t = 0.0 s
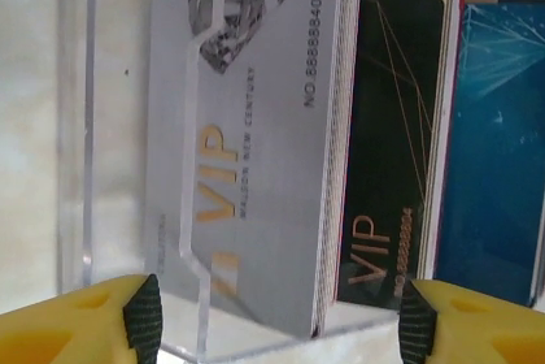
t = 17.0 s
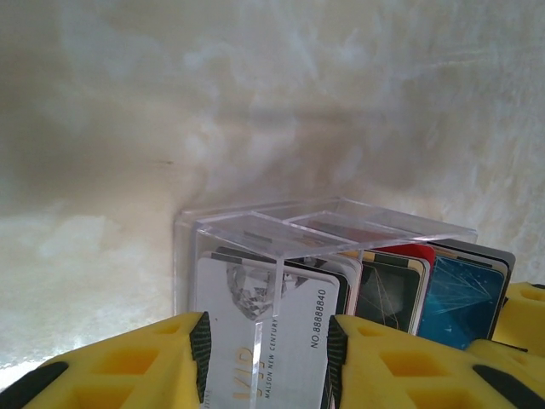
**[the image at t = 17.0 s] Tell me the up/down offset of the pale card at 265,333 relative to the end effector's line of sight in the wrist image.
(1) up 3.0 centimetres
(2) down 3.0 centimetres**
(2) down 3.0 centimetres

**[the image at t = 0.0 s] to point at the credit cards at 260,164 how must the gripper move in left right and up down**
Left 0.5 centimetres; up 0.5 centimetres.

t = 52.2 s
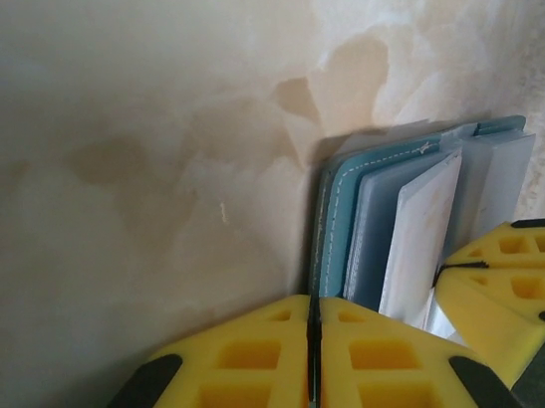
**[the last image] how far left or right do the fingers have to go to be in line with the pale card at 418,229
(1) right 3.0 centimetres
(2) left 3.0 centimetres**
(1) right 3.0 centimetres

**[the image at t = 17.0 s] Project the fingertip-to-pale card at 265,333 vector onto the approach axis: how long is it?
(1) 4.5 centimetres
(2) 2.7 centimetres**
(2) 2.7 centimetres

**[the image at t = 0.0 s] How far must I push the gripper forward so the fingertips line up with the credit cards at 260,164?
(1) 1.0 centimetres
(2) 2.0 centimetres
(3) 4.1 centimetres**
(3) 4.1 centimetres

